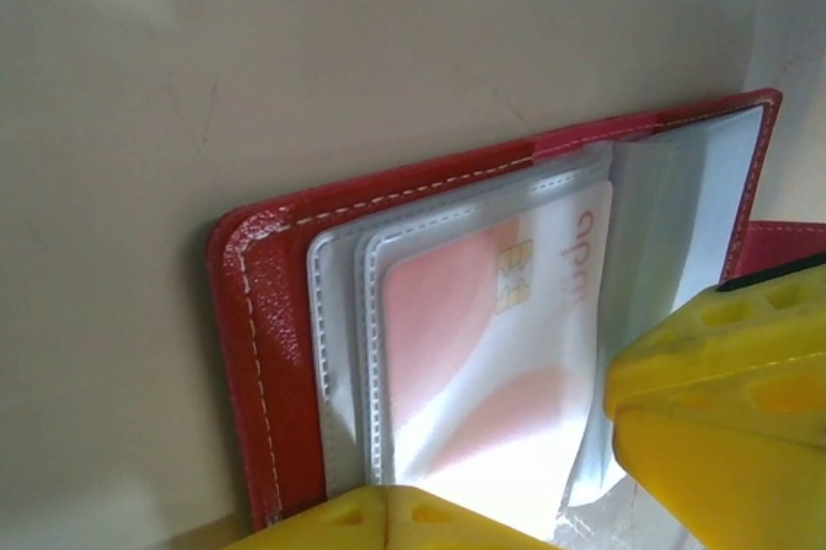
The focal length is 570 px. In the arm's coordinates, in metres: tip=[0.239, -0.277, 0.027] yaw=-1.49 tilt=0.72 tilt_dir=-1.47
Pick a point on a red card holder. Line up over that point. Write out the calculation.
Red card holder: pixel (262, 363)
Where the gripper would land: (349, 484)
Gap right in the image ≈ -0.016 m
Gap up in the image ≈ 0.034 m
Image right, in the arm's axes = (cos(yaw), sin(yaw)) = (cos(-1.49), sin(-1.49)) = (0.081, -0.997)
Image up, in the arm's axes = (-sin(yaw), cos(yaw)) = (0.997, 0.081)
Move = gap right × image right + gap up × image up = -0.016 × (0.081, -0.997) + 0.034 × (0.997, 0.081) = (0.033, 0.019) m
New position = tip + move = (0.239, -0.277) + (0.033, 0.019) = (0.272, -0.258) m
Length of the move = √(0.033² + 0.019²) = 0.038 m
Lined up to begin with (within 0.02 m)? 0.038 ≥ 0.02, so no
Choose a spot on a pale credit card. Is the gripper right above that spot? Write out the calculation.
Pale credit card: pixel (479, 349)
Where the gripper would land: (349, 484)
Gap right in the image ≈ 0.023 m
Gap up in the image ≈ 0.023 m
Image right, in the arm's axes = (cos(yaw), sin(yaw)) = (cos(-1.49), sin(-1.49)) = (0.081, -0.997)
Image up, in the arm's axes = (-sin(yaw), cos(yaw)) = (0.997, 0.081)
Move = gap right × image right + gap up × image up = 0.023 × (0.081, -0.997) + 0.023 × (0.997, 0.081) = (0.025, -0.021) m
New position = tip + move = (0.239, -0.277) + (0.025, -0.021) = (0.264, -0.298) m
Length of the move = √(0.025² + (-0.021)²) = 0.033 m
Lined up (within 0.02 m)? 0.033 ≥ 0.02, so no
